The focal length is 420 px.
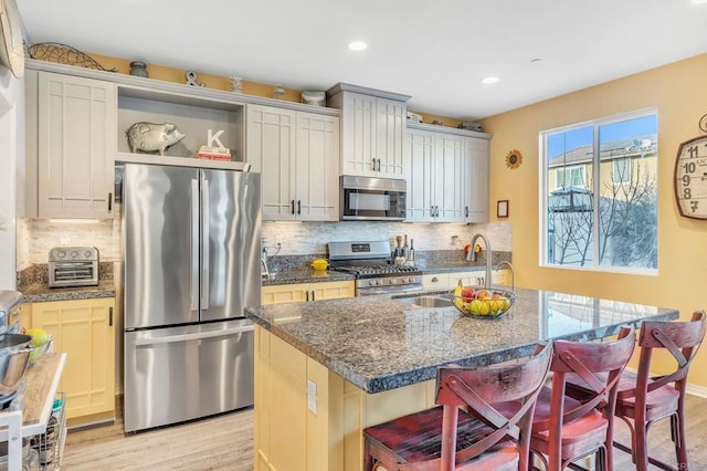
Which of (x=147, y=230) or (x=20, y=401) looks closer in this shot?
(x=20, y=401)

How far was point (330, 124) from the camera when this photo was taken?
4.08 m

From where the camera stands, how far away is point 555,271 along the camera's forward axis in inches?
177

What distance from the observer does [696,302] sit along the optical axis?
338 centimetres

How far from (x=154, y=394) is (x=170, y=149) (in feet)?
6.52

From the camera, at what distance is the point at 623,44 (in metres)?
3.14

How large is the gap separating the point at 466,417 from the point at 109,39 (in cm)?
337

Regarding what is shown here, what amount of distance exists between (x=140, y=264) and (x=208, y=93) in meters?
1.54

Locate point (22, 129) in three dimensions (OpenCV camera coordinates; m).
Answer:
(-2.20, -0.70, 2.78)

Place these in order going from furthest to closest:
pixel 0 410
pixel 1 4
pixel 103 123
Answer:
1. pixel 103 123
2. pixel 1 4
3. pixel 0 410

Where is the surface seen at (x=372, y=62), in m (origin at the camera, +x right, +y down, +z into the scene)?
(0.16, -1.44, 3.49)

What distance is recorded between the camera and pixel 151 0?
256 cm

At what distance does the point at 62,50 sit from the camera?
313 centimetres

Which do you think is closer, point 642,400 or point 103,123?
point 642,400

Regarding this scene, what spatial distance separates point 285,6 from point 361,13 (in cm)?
49

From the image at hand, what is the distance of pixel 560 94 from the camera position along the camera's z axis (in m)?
4.32

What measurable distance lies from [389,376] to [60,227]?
3173 millimetres

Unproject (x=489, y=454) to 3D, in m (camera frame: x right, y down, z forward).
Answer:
(0.43, 0.68, 1.31)

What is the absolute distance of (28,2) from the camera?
2549mm

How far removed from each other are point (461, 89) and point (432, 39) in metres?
1.20

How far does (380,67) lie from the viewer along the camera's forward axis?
3.61 m

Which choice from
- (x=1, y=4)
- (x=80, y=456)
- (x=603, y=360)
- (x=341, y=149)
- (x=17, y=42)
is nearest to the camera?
(x=603, y=360)

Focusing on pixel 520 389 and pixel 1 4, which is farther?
pixel 1 4
